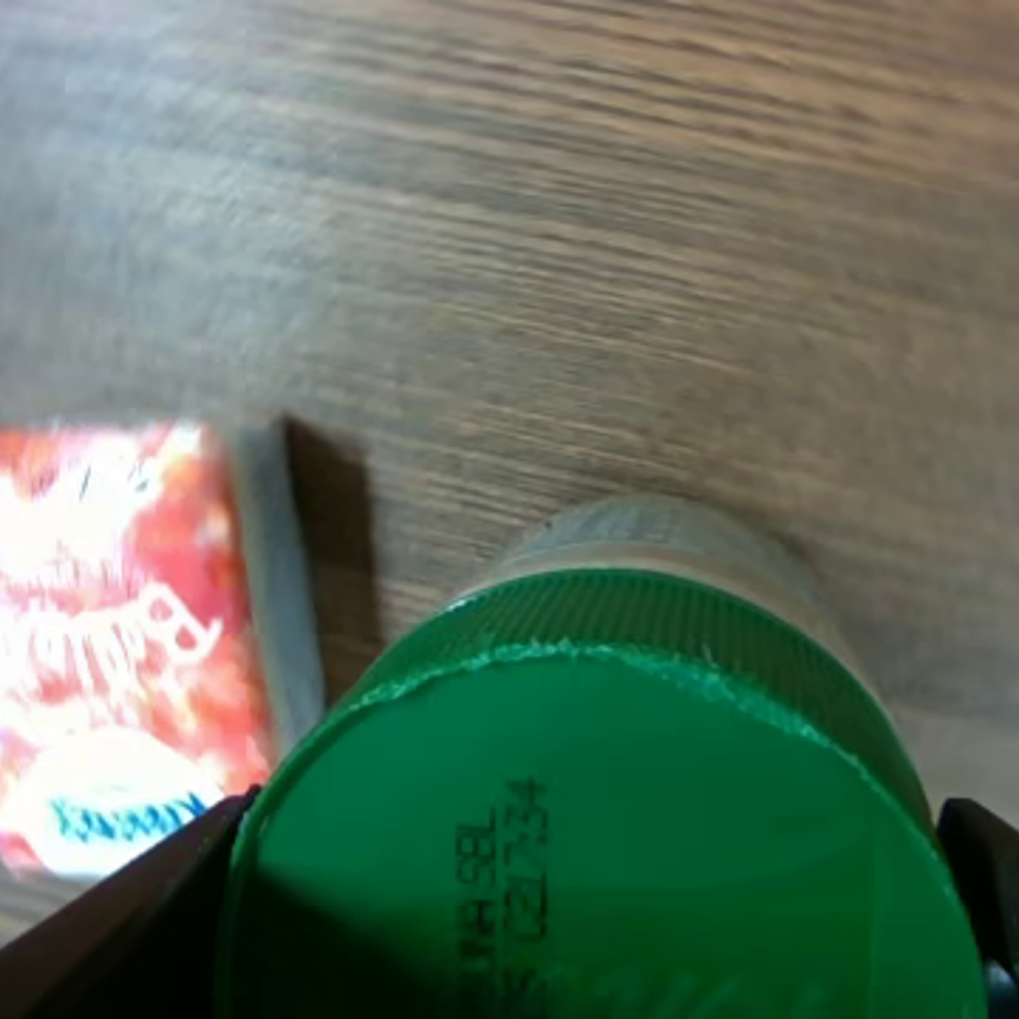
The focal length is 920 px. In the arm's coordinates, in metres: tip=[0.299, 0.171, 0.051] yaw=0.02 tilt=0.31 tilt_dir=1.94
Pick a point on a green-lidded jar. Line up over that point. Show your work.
Green-lidded jar: pixel (593, 819)
Spot straight below the gripper: (597, 844)
Error right in the picture ≈ 0.002 m
Error up in the picture ≈ 0.013 m
Picture right, in the arm's axes = (cos(yaw), sin(yaw)) = (cos(0.02), sin(0.02)) = (1.000, 0.020)
Picture up, in the arm's axes = (-sin(yaw), cos(yaw)) = (-0.020, 1.000)
Move = error right × picture right + error up × picture up = 0.002 × (1.000, 0.020) + 0.013 × (-0.020, 1.000) = (0.002, 0.013) m
Target = tip + move = (0.299, 0.171) + (0.002, 0.013) = (0.301, 0.184) m
Length of the move = √(0.002² + 0.013²) = 0.013 m
Already lined up (within 0.02 m)? 0.013 < 0.02, so yes
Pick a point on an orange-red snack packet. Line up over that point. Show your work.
Orange-red snack packet: pixel (77, 513)
Spot straight below the gripper: (597, 844)
Error right in the picture ≈ -0.081 m
Error up in the picture ≈ 0.028 m
Picture right, in the arm's axes = (cos(yaw), sin(yaw)) = (cos(0.02), sin(0.02)) = (1.000, 0.020)
Picture up, in the arm's axes = (-sin(yaw), cos(yaw)) = (-0.020, 1.000)
Move = error right × picture right + error up × picture up = -0.081 × (1.000, 0.020) + 0.028 × (-0.020, 1.000) = (-0.082, 0.026) m
Target = tip + move = (0.299, 0.171) + (-0.082, 0.026) = (0.217, 0.197) m
Length of the move = √((-0.082)² + 0.026²) = 0.086 m
Already lined up (within 0.02 m)? 0.086 ≥ 0.02, so no
